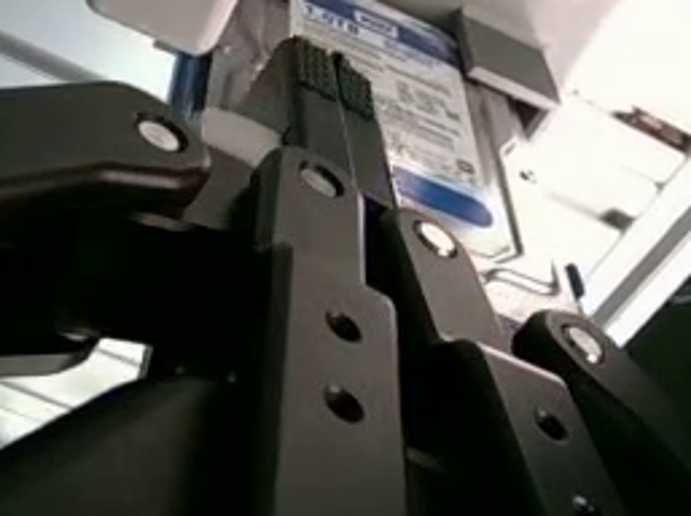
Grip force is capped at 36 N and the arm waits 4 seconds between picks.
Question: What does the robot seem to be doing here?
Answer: The gripper seems to be reaching for or handling a hard drive.

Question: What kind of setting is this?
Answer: It looks like a brightly lit indoor workspace with white surfaces in the background.

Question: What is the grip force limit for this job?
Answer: 36 N

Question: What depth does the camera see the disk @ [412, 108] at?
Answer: roughly 305 mm

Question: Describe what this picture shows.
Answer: A close-up of a dark gripper with jointed fingers and textured tips, in front of a hard drive with a white and blue label, with a bright, blurry background.

